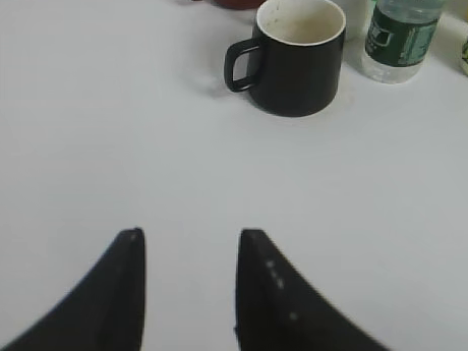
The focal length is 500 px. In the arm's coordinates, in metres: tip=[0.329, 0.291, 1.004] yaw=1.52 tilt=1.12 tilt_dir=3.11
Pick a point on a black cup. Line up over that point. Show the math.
Black cup: at (299, 56)
Going straight down, the gripper lands: below the image
Gap right in the image ≈ 0.094 m
Gap up in the image ≈ 0.288 m
Image right, in the arm's axes = (cos(yaw), sin(yaw)) = (cos(1.52), sin(1.52)) = (0.051, 0.999)
Image up, in the arm's axes = (-sin(yaw), cos(yaw)) = (-0.999, 0.051)
Move = gap right × image right + gap up × image up = 0.094 × (0.051, 0.999) + 0.288 × (-0.999, 0.051) = (-0.283, 0.109) m
Goal = tip + move = (0.329, 0.291) + (-0.283, 0.109) = (0.046, 0.400) m
Length of the move = √((-0.283)² + 0.109²) = 0.303 m
Lined up to begin with (within 0.02 m)? 0.303 ≥ 0.02, so no
